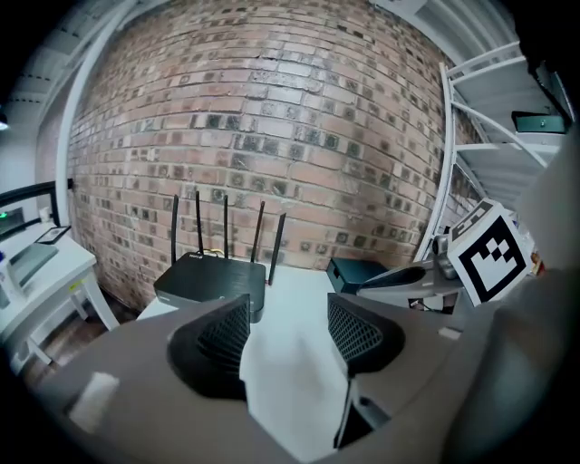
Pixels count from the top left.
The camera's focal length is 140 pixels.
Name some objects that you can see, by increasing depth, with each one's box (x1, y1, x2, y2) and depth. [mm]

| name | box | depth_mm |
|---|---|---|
| black wifi router | [154, 191, 285, 323] | 280 |
| dark teal box | [326, 257, 388, 295] | 393 |

